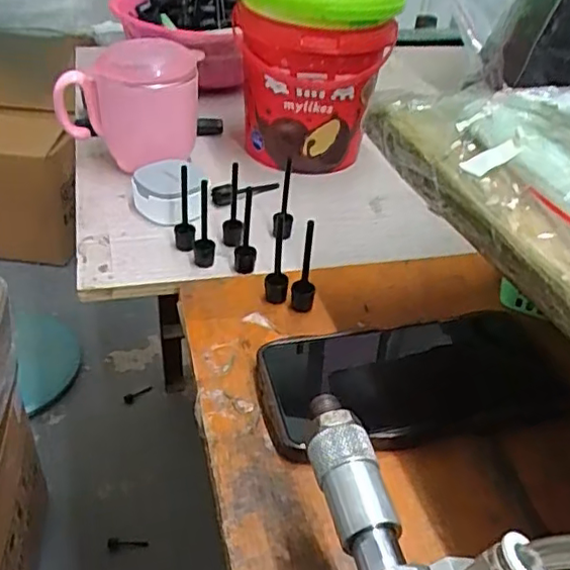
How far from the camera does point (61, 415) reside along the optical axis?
1215mm

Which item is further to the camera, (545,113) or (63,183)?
(63,183)

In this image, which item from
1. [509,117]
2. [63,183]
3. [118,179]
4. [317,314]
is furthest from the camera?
[63,183]

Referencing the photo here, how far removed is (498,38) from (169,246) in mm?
299

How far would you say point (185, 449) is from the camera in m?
1.155

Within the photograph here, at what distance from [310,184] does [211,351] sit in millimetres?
229

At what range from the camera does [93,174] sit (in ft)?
1.777

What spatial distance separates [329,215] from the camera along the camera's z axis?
502 millimetres

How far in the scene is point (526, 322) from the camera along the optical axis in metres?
0.409

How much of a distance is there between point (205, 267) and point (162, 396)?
893 millimetres

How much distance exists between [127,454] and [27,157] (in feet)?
2.303

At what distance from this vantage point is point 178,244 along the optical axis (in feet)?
1.488

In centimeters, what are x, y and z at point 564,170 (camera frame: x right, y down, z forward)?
(11.2, -4.6, 25.3)

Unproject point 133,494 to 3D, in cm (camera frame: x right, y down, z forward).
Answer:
(-26.1, 36.2, 108.9)

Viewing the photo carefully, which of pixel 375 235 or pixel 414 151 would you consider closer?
pixel 414 151

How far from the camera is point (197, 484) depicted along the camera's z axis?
1.097 meters

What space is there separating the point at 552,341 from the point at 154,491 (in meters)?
0.863

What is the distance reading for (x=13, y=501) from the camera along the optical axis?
827 mm

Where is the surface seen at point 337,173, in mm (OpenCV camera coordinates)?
(47, -100, 565)

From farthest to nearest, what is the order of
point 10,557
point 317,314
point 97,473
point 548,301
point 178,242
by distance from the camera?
point 97,473
point 10,557
point 178,242
point 317,314
point 548,301

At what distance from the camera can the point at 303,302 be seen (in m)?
0.398

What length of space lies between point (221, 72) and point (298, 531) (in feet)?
1.638

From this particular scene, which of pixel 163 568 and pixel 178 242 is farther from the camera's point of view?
pixel 163 568
